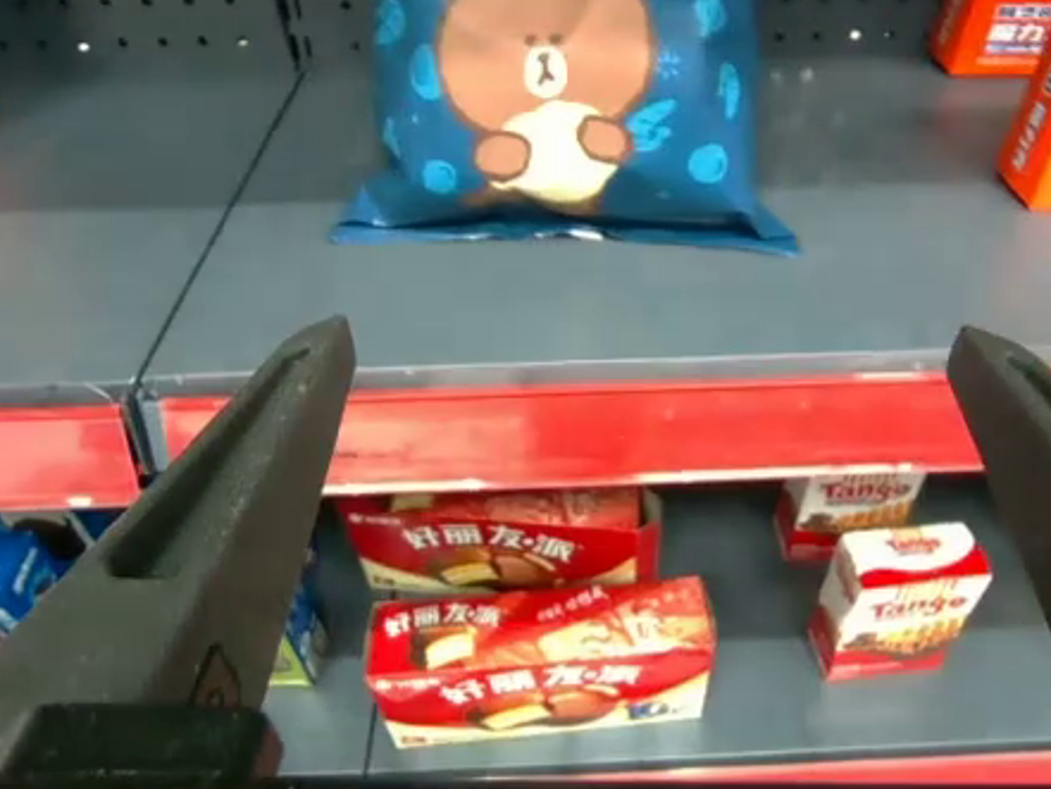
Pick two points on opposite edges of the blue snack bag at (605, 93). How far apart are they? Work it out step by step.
Physical size ≈ 15.9 cm
Endpoints: (379, 87), (753, 97)
Apparent size = √((753 − 379)² + (97 − 87)²) = 374 px
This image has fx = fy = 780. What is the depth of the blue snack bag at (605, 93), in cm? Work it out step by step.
Depth = focal length × physical size / apparent size = 780 × 15.9 / 374 = 33.2 cm
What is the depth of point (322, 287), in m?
0.334
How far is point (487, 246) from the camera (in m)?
0.355
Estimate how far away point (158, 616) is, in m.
0.071
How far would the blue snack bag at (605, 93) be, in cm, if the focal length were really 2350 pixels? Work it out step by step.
Depth = focal length × physical size / apparent size = 2350 × 15.9 / 374 = 99.9 cm
